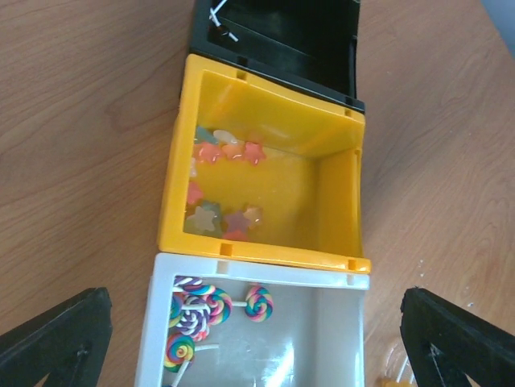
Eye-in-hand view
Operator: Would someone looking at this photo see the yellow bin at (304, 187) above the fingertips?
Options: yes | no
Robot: yes
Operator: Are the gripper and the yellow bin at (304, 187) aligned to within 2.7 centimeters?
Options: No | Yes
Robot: No
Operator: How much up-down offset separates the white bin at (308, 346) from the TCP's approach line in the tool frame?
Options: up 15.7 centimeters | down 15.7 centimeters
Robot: down 15.7 centimeters
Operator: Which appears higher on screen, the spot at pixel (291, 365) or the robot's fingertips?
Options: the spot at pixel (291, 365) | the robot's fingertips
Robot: the robot's fingertips
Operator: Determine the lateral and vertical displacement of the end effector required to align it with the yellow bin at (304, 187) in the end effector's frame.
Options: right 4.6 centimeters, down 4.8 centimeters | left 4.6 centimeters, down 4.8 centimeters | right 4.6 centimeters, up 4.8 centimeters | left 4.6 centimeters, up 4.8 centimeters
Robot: right 4.6 centimeters, down 4.8 centimeters
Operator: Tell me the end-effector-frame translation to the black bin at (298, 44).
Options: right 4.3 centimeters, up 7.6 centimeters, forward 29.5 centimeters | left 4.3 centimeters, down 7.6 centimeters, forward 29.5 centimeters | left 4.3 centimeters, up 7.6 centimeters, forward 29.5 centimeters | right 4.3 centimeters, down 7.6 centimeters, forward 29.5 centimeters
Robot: right 4.3 centimeters, up 7.6 centimeters, forward 29.5 centimeters
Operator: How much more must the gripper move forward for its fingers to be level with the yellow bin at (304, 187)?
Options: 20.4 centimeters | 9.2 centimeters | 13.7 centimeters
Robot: 20.4 centimeters
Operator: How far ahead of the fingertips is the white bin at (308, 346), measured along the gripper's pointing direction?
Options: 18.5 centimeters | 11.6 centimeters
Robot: 11.6 centimeters
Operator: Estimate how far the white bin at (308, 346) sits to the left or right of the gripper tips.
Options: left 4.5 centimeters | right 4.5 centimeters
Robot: right 4.5 centimeters
